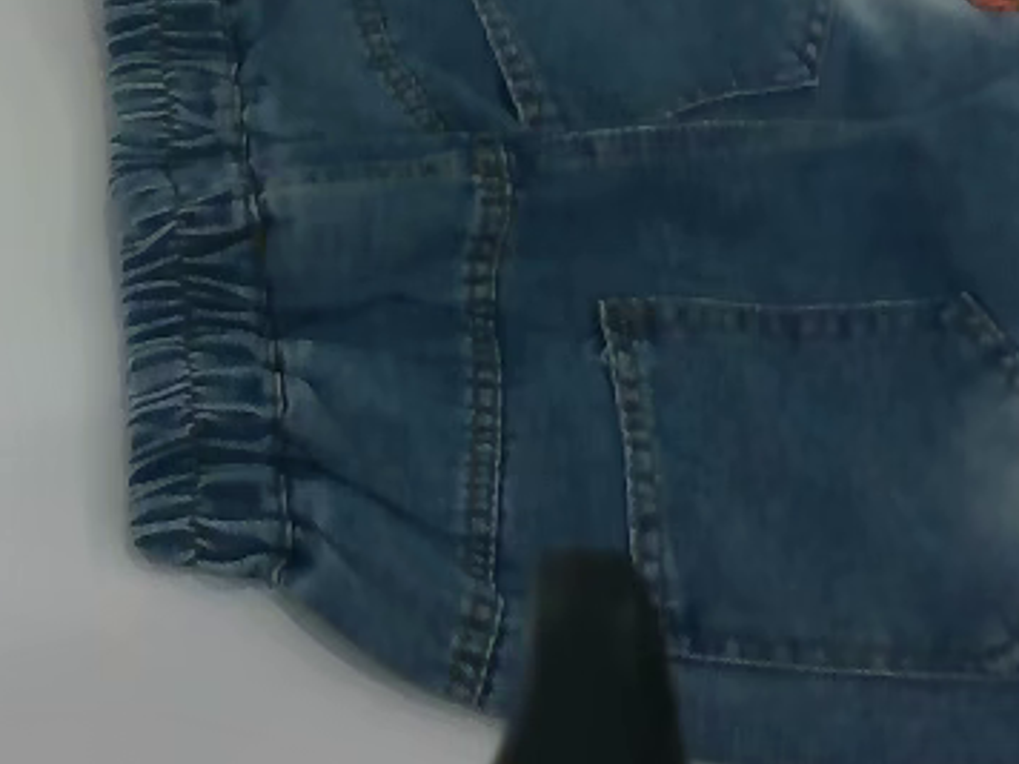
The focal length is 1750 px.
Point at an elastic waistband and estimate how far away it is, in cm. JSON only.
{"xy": [207, 505], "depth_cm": 46.3}
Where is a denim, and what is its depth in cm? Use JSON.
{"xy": [731, 190], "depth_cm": 54.2}
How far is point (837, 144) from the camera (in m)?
0.553
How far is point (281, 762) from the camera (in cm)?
44.6
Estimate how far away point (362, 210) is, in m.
0.520
